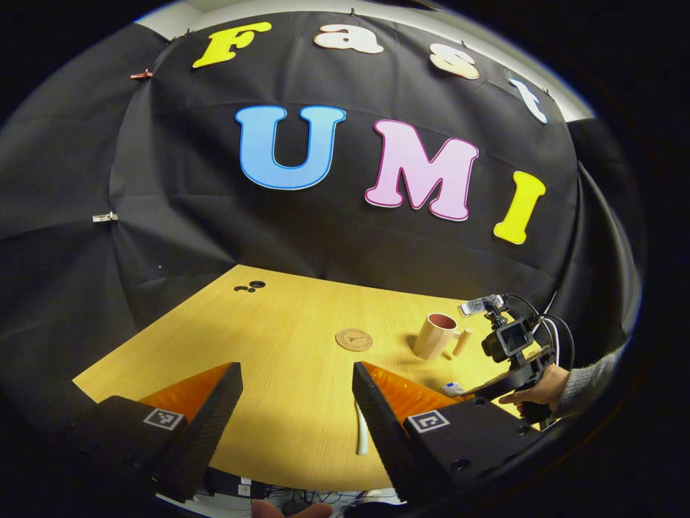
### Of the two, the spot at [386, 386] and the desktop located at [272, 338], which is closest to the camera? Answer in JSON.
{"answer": "spot at [386, 386]"}

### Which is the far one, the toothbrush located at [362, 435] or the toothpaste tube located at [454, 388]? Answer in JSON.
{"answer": "toothpaste tube"}

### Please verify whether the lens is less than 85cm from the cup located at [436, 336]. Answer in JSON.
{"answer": true}

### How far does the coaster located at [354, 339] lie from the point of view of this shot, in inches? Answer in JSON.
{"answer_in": 20.3}

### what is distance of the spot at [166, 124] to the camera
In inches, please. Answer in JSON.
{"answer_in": 18.6}

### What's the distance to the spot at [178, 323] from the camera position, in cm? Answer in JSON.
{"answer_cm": 40.4}

